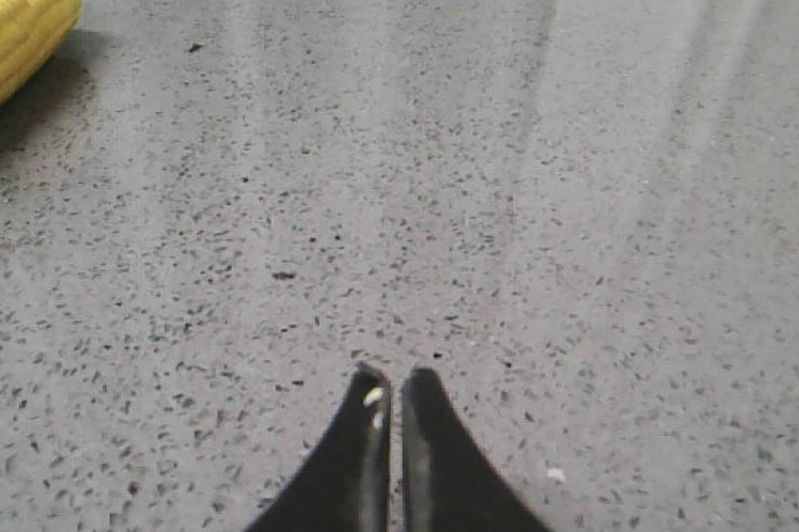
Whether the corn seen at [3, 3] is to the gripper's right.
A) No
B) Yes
A) No
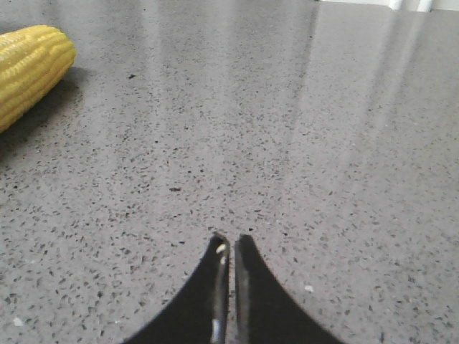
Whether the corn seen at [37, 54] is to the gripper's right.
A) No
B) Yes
A) No
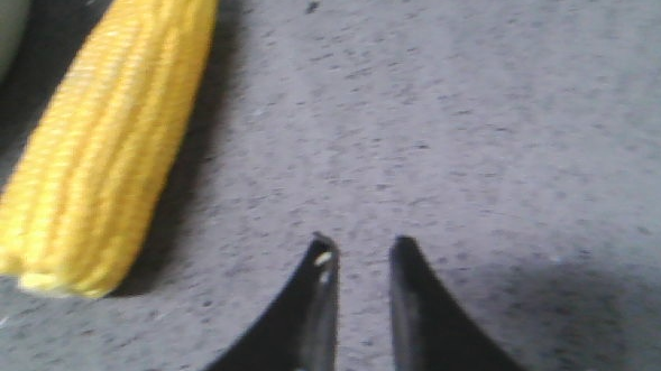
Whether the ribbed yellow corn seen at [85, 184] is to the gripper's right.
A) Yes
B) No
B) No
